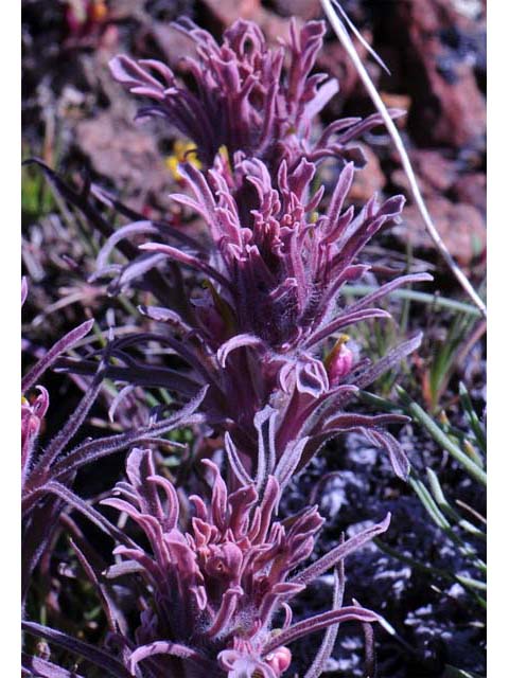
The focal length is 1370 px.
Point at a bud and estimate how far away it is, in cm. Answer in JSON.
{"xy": [338, 360], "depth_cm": 26.3}
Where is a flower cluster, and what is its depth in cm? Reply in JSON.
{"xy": [222, 574], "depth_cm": 22.6}
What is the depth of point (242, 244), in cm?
24.6
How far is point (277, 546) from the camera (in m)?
0.229
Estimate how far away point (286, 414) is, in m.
0.258
